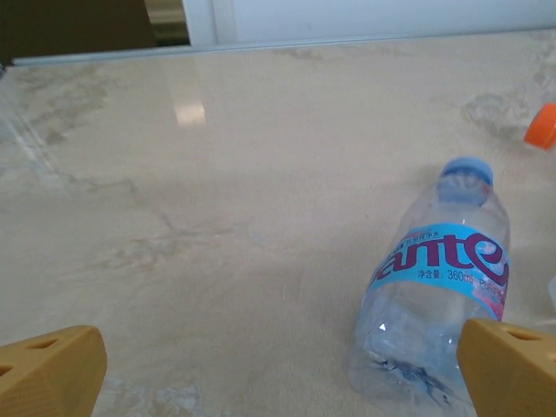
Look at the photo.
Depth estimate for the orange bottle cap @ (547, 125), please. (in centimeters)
24.3 cm
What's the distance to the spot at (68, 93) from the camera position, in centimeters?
35.1 cm
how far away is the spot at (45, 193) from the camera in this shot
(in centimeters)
26.3 cm
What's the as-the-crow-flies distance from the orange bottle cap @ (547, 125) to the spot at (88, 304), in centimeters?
31.9 cm
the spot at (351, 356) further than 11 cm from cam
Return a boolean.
true
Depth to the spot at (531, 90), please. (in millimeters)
336 mm
